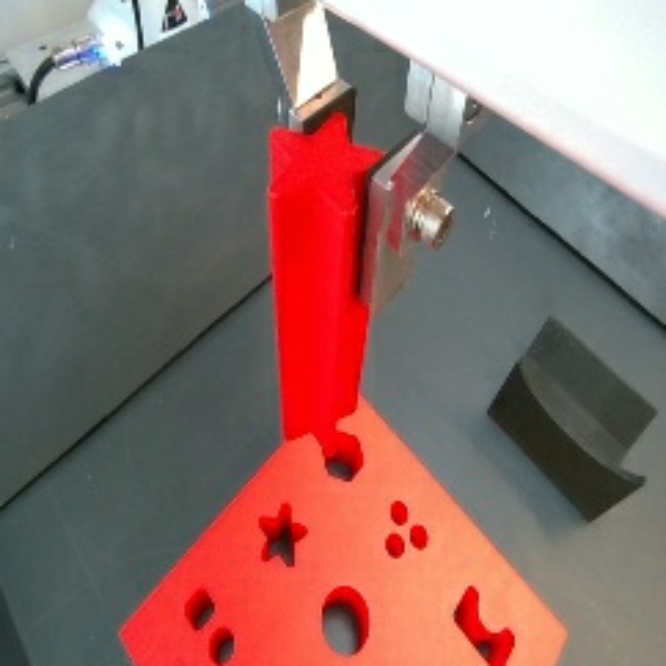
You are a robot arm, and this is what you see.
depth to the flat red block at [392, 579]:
13in
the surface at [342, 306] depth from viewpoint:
5in
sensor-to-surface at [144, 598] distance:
14in
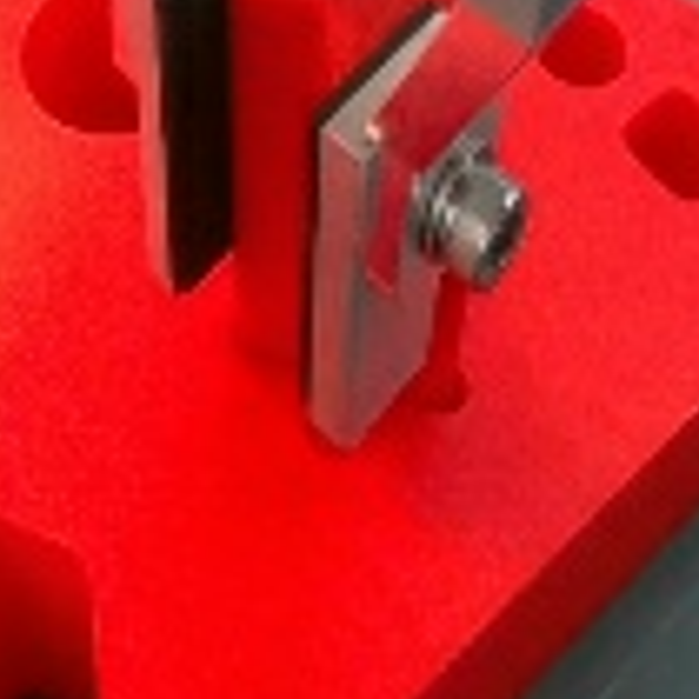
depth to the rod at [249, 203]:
6in
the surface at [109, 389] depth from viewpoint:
6in
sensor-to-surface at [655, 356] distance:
7in
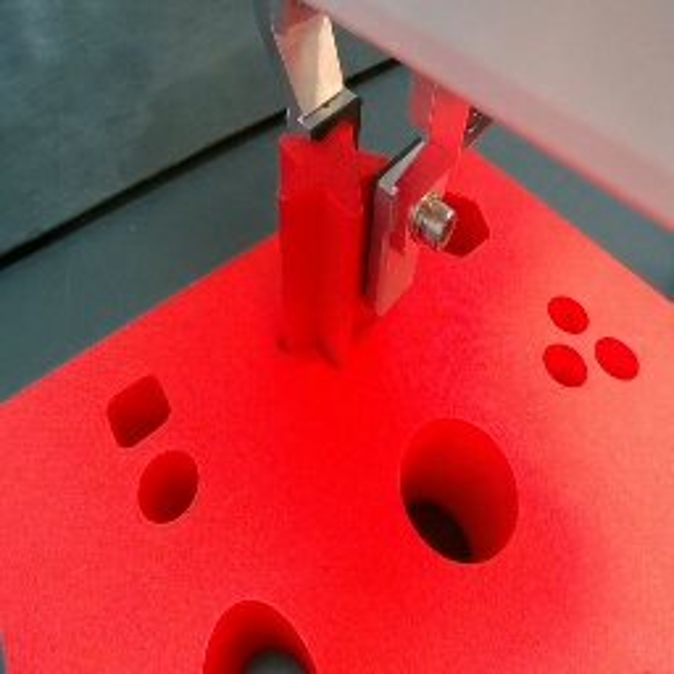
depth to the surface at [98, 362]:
6in
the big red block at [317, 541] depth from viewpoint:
5in
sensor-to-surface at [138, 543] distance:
5in
